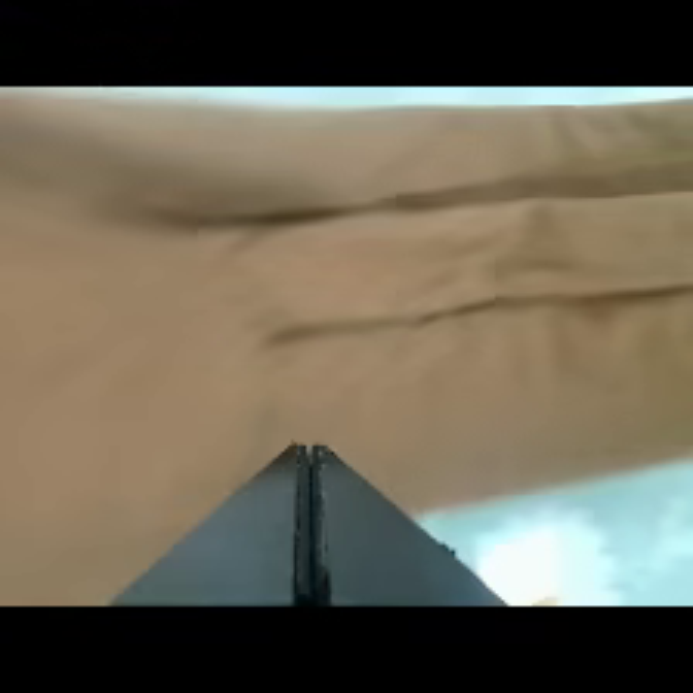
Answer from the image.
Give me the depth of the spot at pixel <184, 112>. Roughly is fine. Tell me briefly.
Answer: In camera coordinates, the spot at pixel <184, 112> has a depth of 11 in.
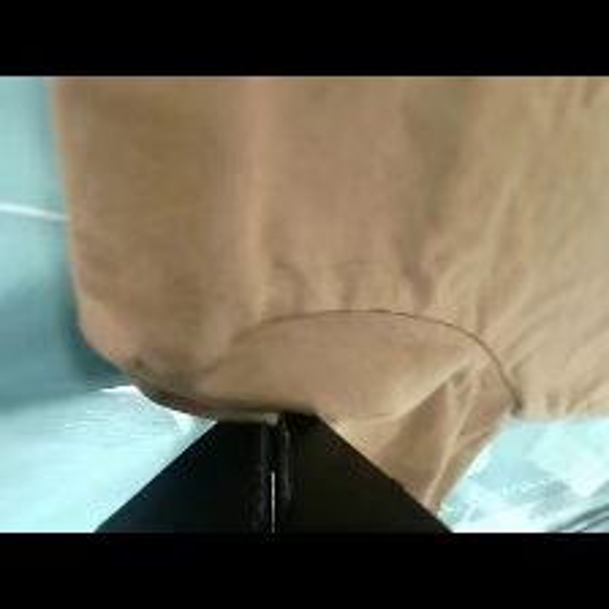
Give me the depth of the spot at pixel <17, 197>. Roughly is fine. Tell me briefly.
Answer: In camera coordinates, the spot at pixel <17, 197> has a depth of 5 in.
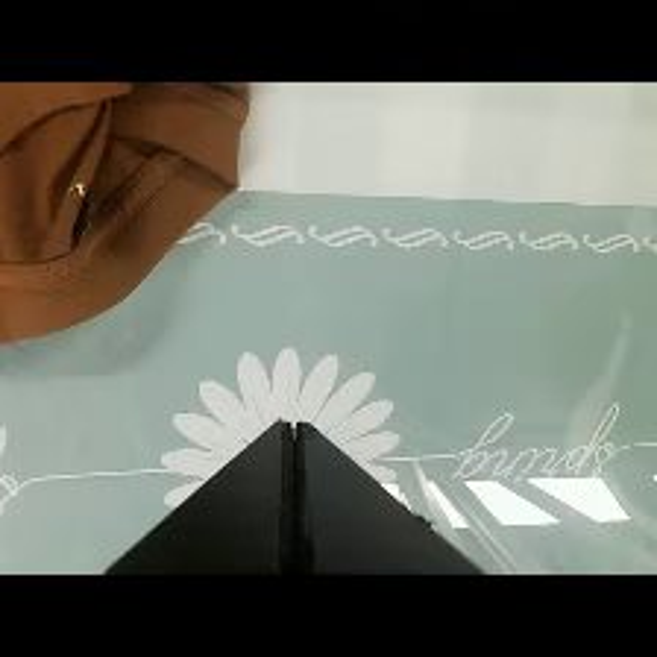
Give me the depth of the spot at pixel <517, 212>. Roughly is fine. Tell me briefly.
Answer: In camera coordinates, the spot at pixel <517, 212> has a depth of 13 in.
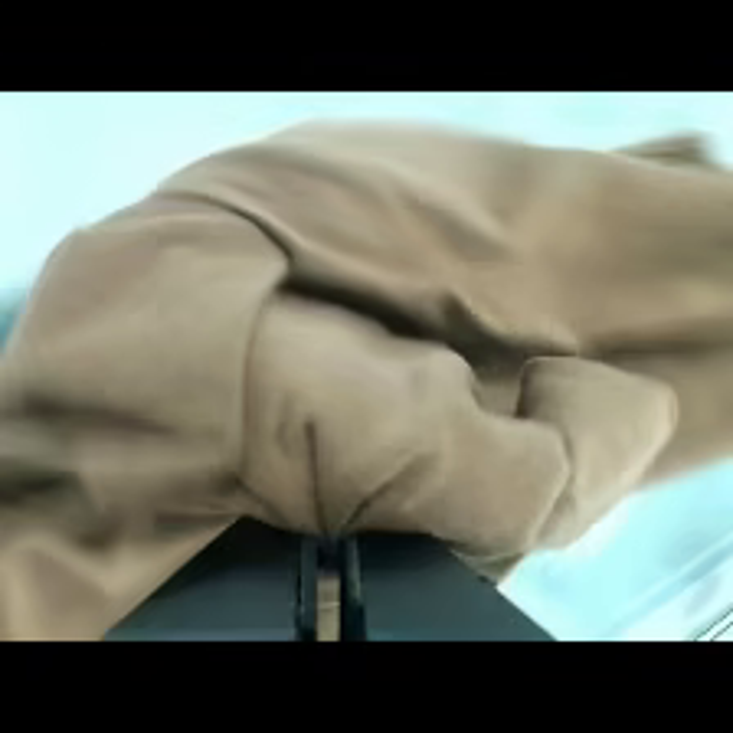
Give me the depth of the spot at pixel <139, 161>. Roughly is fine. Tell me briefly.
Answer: In camera coordinates, the spot at pixel <139, 161> has a depth of 9 in.
